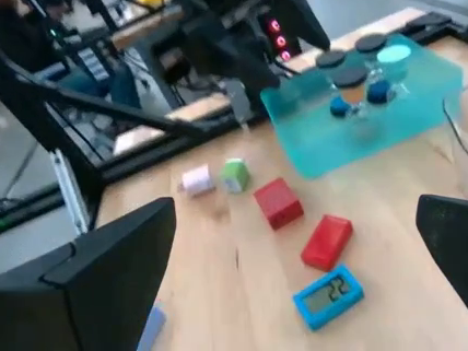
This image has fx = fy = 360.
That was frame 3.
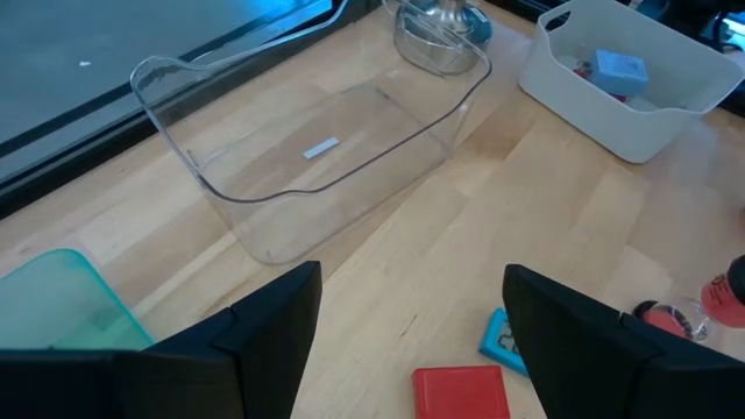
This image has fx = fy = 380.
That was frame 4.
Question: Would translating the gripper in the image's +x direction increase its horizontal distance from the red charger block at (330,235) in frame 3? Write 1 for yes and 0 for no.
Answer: 0

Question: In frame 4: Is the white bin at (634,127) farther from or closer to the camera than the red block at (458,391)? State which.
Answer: farther

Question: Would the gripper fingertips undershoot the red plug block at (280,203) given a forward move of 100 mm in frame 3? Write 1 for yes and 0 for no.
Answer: 1

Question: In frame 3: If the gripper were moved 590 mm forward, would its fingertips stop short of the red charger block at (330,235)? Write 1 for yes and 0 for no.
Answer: 0

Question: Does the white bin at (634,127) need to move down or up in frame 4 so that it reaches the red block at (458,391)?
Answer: down

